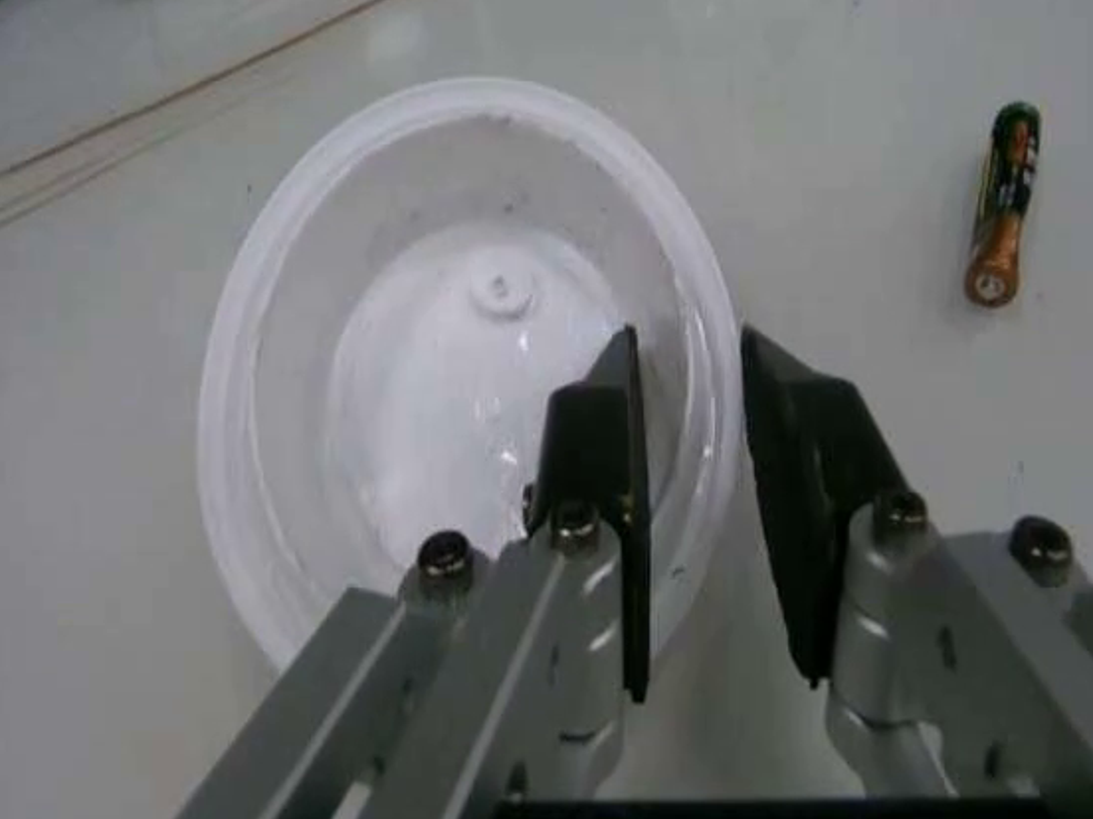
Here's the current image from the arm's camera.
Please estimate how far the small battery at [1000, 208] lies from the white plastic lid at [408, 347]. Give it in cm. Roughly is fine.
14 centimetres.

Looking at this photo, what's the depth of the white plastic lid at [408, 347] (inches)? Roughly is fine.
6 inches.

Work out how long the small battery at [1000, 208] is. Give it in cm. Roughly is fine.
4 centimetres.

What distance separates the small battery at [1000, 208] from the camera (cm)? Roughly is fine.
13 centimetres.

